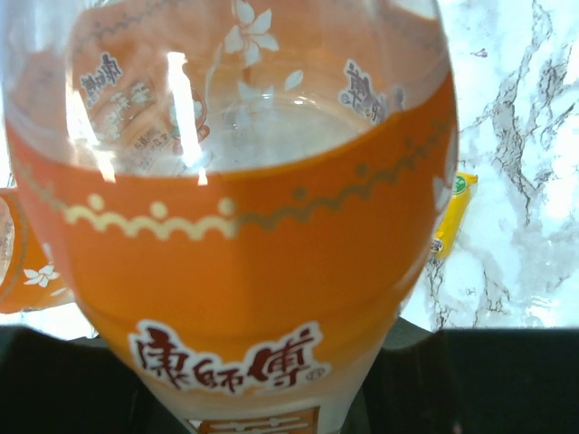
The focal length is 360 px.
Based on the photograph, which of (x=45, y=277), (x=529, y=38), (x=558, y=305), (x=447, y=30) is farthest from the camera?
(x=447, y=30)

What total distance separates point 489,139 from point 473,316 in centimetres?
12.4

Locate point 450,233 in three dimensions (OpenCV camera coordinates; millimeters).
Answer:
(106, 8, 237)

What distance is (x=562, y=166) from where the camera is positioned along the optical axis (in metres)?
0.230

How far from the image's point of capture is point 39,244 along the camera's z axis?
0.164 m

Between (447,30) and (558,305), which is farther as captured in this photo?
(447,30)

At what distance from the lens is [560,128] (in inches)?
9.16

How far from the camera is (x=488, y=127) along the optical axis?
0.817 feet

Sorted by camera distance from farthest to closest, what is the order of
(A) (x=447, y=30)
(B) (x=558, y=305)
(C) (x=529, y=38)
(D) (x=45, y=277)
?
(A) (x=447, y=30)
(C) (x=529, y=38)
(B) (x=558, y=305)
(D) (x=45, y=277)

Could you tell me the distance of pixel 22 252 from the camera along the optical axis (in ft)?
0.519

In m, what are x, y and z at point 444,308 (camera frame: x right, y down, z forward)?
(0.108, 0.062, 0.249)

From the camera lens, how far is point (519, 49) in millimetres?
246

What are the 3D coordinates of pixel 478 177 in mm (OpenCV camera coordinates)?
(128, -30, 241)

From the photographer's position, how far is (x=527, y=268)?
0.232 m

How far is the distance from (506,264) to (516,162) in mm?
70

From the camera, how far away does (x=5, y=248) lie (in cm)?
15.5

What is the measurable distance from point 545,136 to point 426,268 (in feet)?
0.388

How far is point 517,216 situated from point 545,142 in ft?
0.173

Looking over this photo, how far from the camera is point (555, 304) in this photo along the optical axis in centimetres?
22.5

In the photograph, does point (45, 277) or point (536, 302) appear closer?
point (45, 277)

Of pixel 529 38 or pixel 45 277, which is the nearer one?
pixel 45 277

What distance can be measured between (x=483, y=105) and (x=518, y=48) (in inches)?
1.77

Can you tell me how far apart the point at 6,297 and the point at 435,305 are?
0.252 metres
